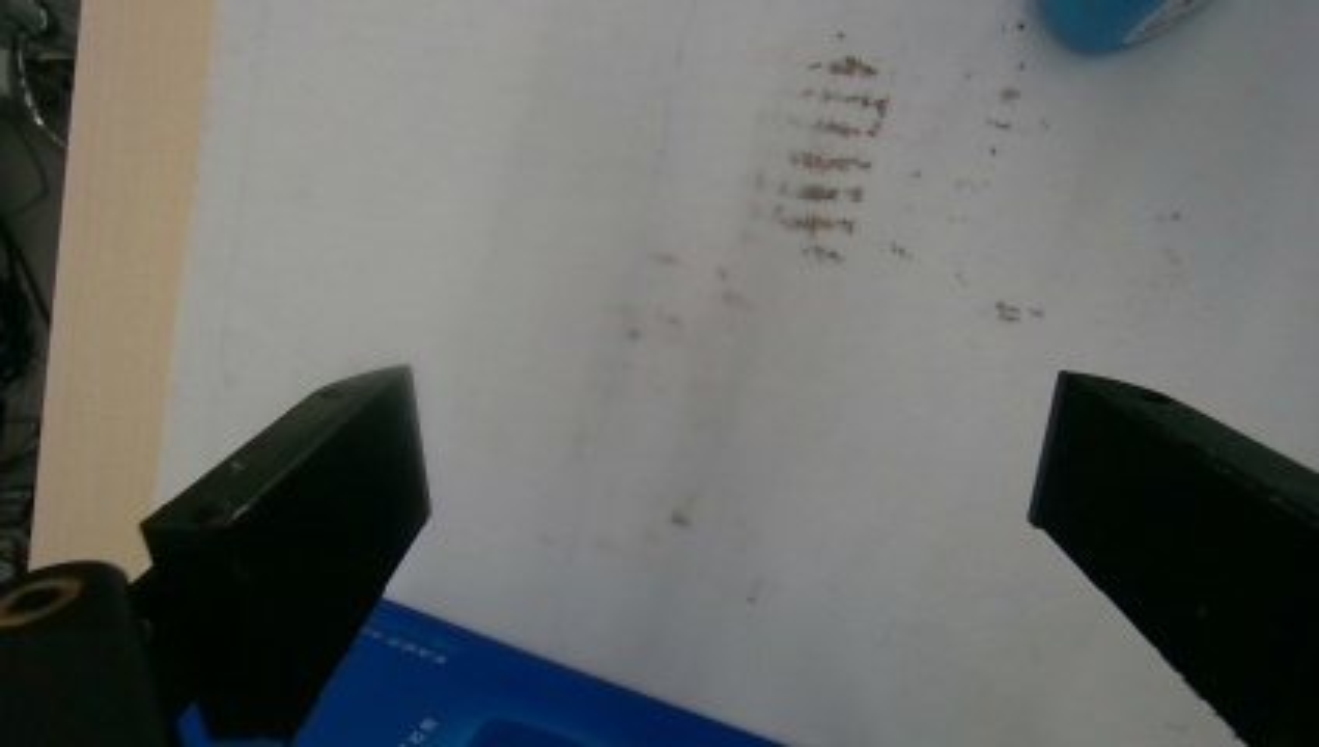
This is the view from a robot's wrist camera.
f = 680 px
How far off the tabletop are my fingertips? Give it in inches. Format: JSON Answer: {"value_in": 5.8}
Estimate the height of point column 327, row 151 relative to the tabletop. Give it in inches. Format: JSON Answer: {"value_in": 0.0}
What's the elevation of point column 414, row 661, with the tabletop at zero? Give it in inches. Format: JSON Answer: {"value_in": 1.2}
